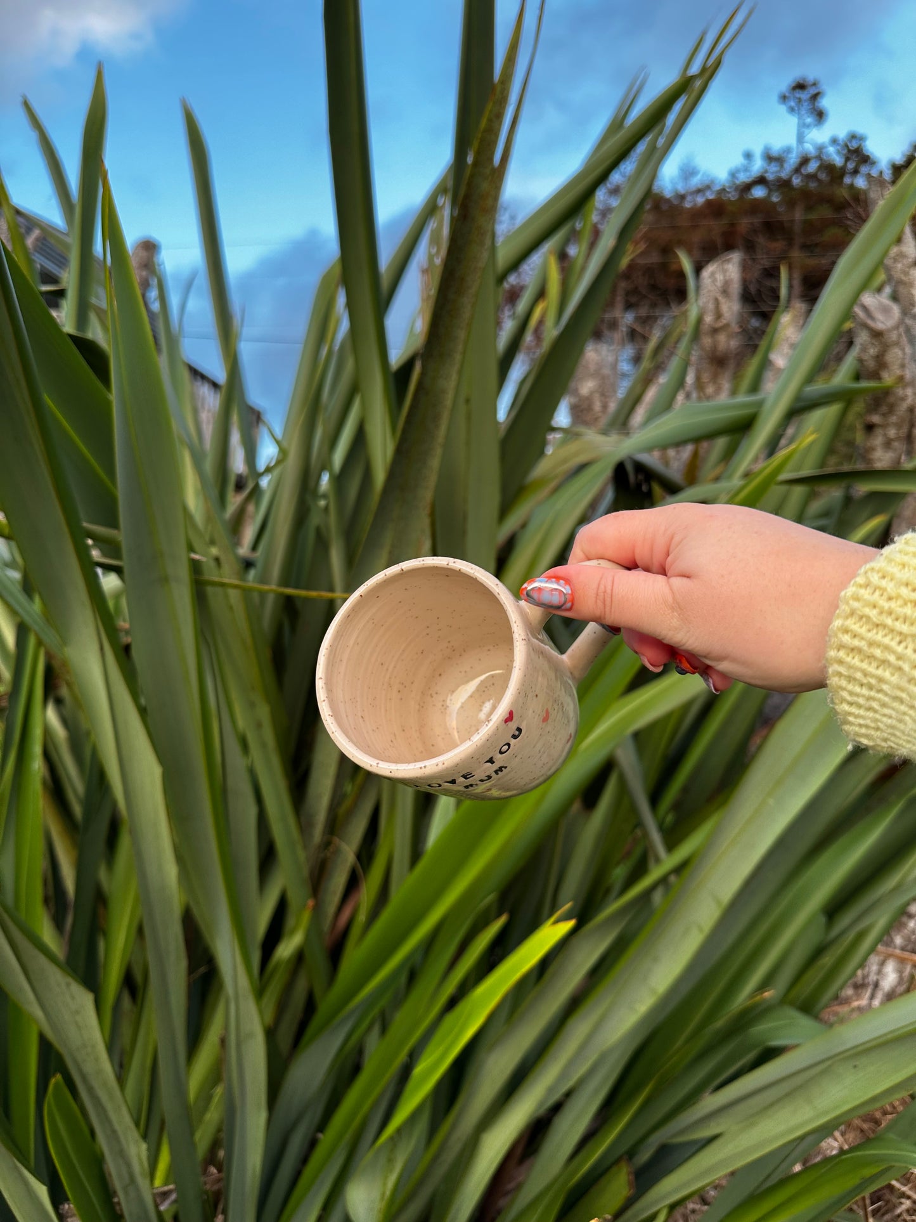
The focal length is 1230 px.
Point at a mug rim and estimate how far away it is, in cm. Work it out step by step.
Pixel: (494, 718)
Edge pixels: (349, 756), (501, 583)
Span in pixels = √((501 − 349)² + (756 − 583)²) = 230 px
Actual span ≈ 8.2 cm
Depth = focal length × actual span ÷ span in pixels = 1230 × 8.2 ÷ 230 = 43.9 cm
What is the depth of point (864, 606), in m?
0.445
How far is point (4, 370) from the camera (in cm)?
49.4
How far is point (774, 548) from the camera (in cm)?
46.1
